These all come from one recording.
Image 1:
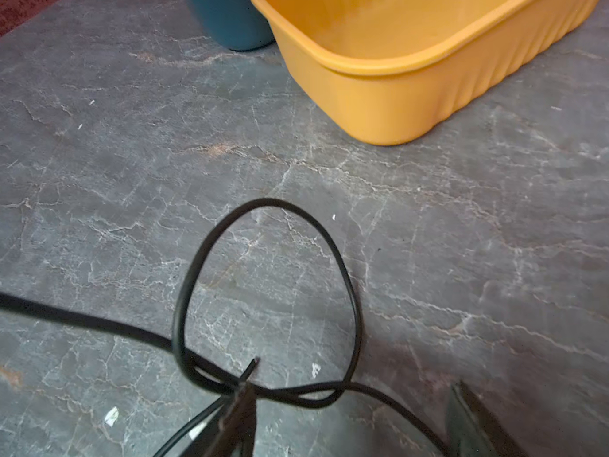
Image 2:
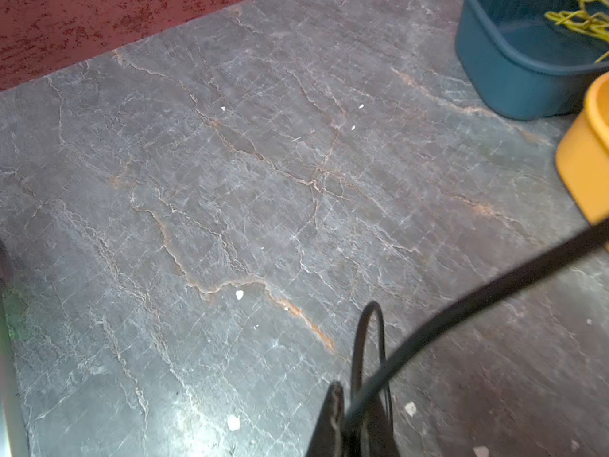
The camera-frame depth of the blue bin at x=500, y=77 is 25.1 centimeters.
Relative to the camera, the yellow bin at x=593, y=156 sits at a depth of 19.8 centimeters.
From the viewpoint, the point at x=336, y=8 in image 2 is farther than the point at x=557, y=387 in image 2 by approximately 20.7 centimeters.
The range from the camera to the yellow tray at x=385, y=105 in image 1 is 15.6 centimeters.
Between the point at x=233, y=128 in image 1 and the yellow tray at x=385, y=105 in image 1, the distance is 13.0 centimeters.
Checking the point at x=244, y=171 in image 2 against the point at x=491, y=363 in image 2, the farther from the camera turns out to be the point at x=244, y=171 in image 2.
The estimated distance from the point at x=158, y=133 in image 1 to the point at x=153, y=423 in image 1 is 19.6 centimeters.
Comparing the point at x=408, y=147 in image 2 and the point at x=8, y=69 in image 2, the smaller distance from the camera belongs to the point at x=408, y=147 in image 2.
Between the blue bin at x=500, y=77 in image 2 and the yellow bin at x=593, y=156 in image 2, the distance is 10.2 centimeters.
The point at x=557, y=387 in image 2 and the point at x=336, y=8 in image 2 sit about 44.2 centimeters from each other.
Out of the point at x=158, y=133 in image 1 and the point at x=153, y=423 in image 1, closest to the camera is the point at x=153, y=423 in image 1.
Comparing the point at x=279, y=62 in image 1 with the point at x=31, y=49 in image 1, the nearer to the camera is the point at x=279, y=62 in image 1.
